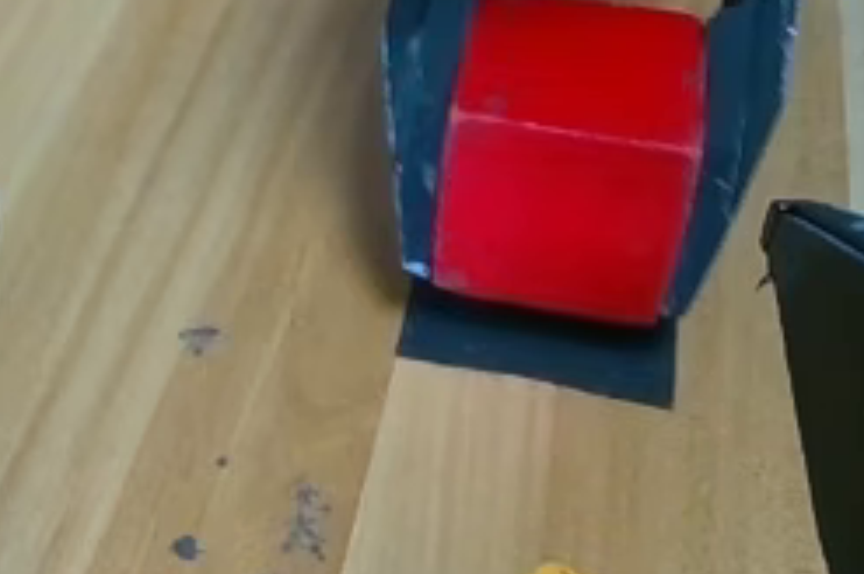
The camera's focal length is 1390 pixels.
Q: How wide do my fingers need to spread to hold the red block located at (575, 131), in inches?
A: 1.6 inches
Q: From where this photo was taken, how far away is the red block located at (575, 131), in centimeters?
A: 22.2 centimeters
